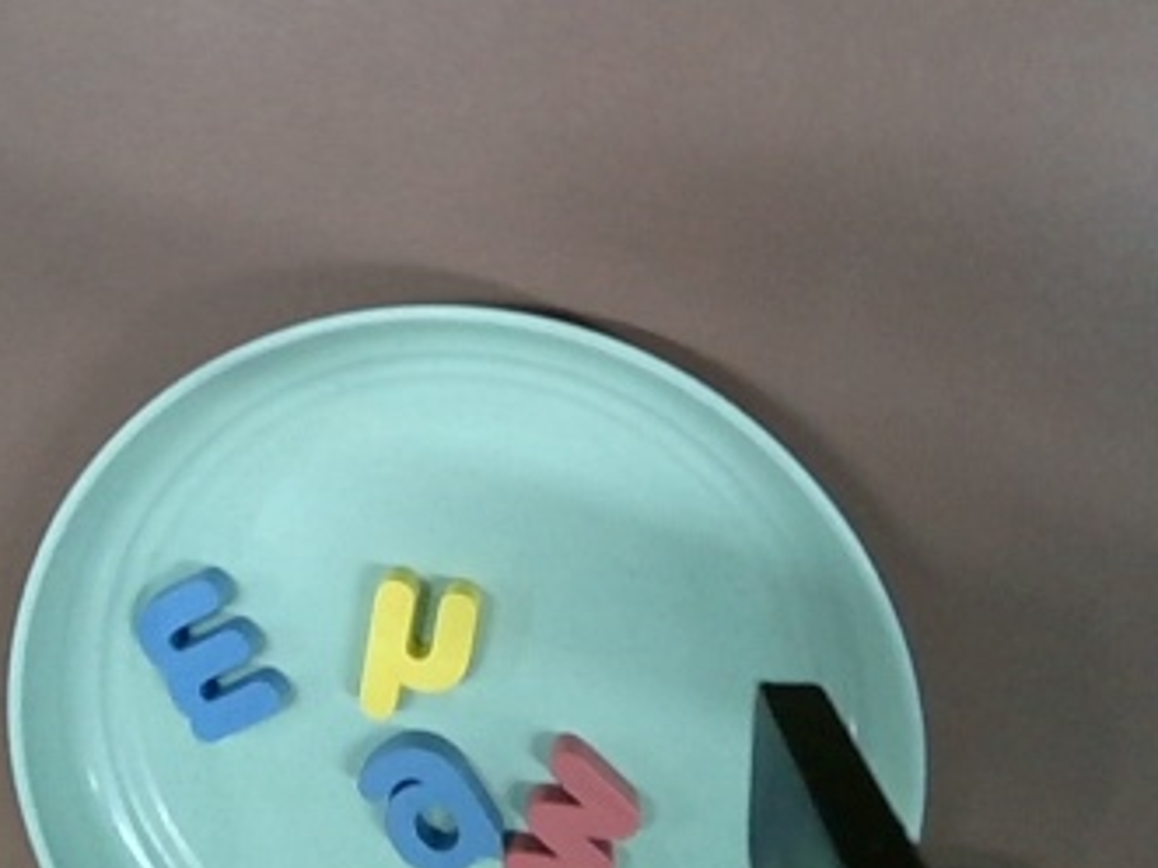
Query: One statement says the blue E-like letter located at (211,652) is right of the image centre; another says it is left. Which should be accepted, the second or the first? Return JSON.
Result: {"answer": "the second"}
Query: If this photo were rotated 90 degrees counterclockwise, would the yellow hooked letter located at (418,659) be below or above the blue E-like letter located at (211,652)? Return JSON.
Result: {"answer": "above"}
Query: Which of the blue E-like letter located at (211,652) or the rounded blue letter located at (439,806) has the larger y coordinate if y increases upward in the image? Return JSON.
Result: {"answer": "the blue E-like letter"}
